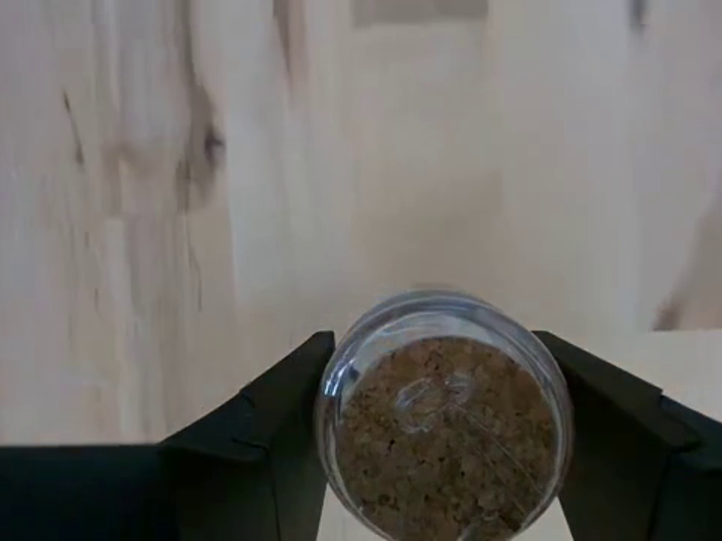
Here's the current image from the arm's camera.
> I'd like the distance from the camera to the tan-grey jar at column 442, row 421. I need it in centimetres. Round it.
7 cm
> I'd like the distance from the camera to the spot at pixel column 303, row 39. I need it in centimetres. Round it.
16 cm
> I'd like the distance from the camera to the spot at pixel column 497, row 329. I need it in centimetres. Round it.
8 cm
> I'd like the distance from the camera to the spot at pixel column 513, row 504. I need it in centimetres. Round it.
7 cm
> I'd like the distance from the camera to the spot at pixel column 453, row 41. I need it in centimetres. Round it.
16 cm
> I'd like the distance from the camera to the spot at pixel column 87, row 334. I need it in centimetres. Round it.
17 cm
